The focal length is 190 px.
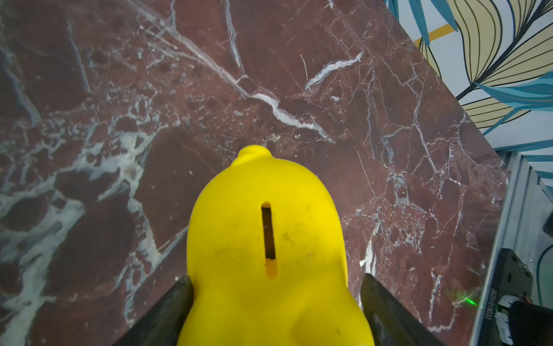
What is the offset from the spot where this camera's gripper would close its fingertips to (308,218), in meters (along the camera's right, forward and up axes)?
(0.016, 0.000, 0.029)

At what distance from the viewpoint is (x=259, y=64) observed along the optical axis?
0.229 metres

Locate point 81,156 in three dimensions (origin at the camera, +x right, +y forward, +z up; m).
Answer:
(-0.156, 0.155, 0.012)

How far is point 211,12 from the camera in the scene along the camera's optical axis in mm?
219

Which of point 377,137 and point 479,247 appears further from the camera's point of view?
point 479,247

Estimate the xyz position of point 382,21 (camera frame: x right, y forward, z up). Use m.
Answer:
(0.181, 0.327, 0.239)

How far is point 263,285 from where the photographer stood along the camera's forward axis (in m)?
0.083

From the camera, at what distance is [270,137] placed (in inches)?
8.51

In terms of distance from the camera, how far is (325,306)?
3.12 inches

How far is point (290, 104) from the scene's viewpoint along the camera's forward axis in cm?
23.4

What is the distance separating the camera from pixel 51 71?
0.159 meters

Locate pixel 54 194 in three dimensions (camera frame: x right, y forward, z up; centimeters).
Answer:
(-16.7, 14.6, -1.6)

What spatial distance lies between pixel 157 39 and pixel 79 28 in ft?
0.196

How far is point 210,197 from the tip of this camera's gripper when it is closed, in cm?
5.2

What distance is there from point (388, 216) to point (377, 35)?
27.0 cm

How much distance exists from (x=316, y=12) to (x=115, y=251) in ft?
1.156

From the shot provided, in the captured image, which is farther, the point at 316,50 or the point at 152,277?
the point at 316,50

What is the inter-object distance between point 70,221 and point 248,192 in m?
0.152

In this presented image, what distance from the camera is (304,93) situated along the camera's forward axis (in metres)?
0.243

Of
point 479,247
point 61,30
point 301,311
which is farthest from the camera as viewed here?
point 479,247

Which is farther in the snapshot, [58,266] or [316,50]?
[316,50]

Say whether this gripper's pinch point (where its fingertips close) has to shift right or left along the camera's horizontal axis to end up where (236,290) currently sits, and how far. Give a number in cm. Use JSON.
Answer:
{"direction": "left", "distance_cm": 1.7}

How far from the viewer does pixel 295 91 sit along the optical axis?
0.239 m

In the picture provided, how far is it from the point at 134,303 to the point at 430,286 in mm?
336

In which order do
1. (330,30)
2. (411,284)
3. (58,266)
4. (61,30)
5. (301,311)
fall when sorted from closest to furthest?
(301,311) → (58,266) → (61,30) → (411,284) → (330,30)

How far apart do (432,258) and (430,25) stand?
394 millimetres

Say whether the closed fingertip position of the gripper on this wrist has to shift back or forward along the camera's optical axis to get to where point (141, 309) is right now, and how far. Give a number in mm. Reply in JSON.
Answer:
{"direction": "forward", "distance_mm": 56}
